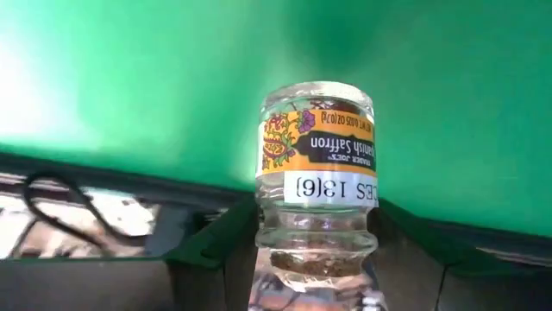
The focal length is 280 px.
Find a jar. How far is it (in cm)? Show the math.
Pixel: (316, 178)
Edges: (316, 81), (316, 275)
Size in the image = 275 - 81 = 194 px
Physical size ≈ 5.9 cm
Depth = focal length * physical size / size in the image = 280 * 5.9 / 194 = 8.5 cm
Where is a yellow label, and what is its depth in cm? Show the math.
Pixel: (315, 139)
Edges: (260, 142), (373, 143)
Size in the image = sqrt((373 - 260)^2 + (143 - 142)^2) = 113 px
Physical size ≈ 3.8 cm
Depth = focal length * physical size / size in the image = 280 * 3.8 / 113 = 9.4 cm
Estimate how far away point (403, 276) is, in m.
0.074
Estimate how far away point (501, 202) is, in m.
0.194
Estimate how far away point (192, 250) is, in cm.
6.3
